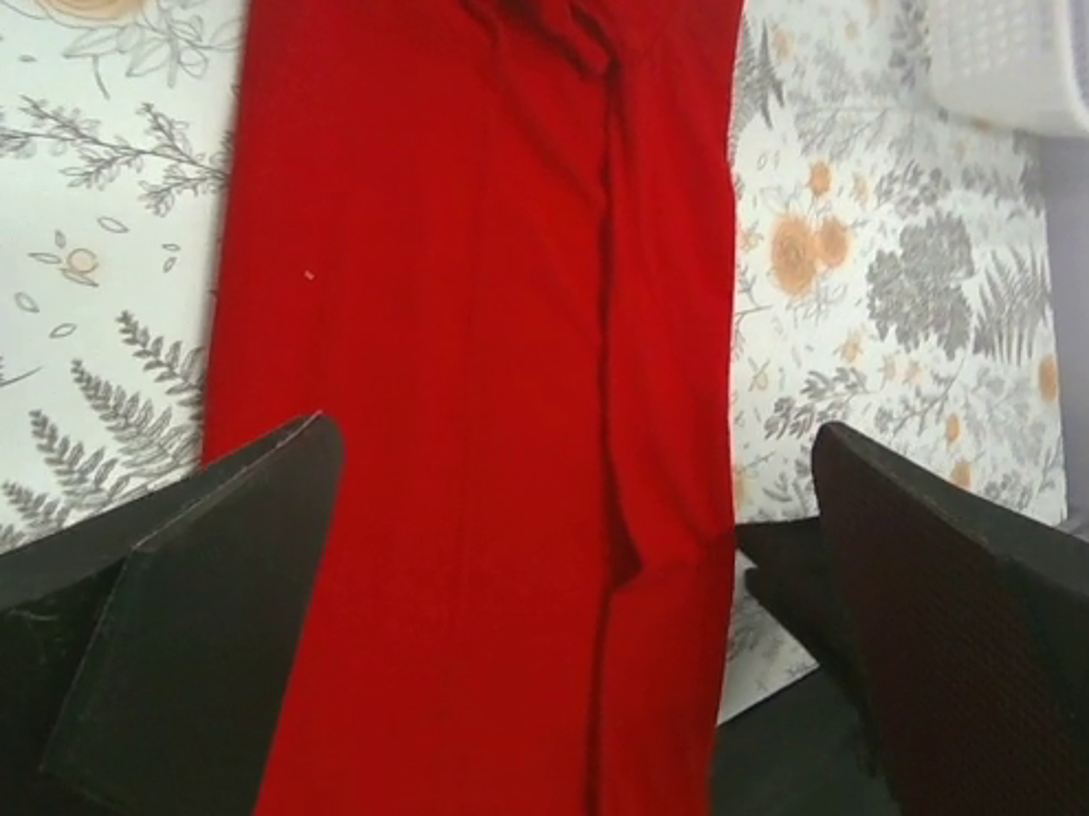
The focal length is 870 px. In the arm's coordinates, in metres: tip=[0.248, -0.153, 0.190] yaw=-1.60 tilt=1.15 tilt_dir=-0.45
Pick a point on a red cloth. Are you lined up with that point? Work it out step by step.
Red cloth: pixel (478, 262)
Going straight down, the gripper lands at: (212, 425)
Error right in the picture: about 0.100 m
Error up in the picture: about 0.065 m
Picture right, in the arm's axes = (cos(yaw), sin(yaw)) = (cos(-1.60), sin(-1.60)) = (-0.029, -1.000)
Picture up, in the arm's axes = (-sin(yaw), cos(yaw)) = (1.000, -0.029)
Move = error right * picture right + error up * picture up = 0.100 * (-0.029, -1.000) + 0.065 * (1.000, -0.029) = (0.062, -0.102) m
Target = tip + move = (0.248, -0.153) + (0.062, -0.102) = (0.310, -0.255) m
Length of the move = sqrt(0.062^2 + (-0.102)^2) = 0.119 m
Lined up (within 0.02 m)? 0.119 >= 0.02, so no
